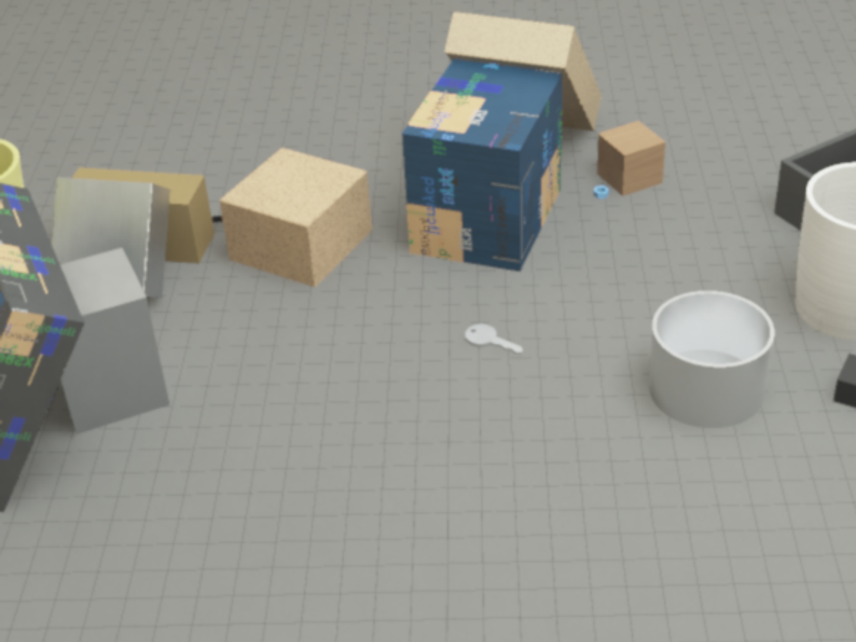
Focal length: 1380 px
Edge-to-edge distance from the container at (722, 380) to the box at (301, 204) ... 9.6 in
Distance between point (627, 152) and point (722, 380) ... 10.3 in
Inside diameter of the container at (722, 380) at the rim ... 2.7 in
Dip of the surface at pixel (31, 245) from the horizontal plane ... 32°
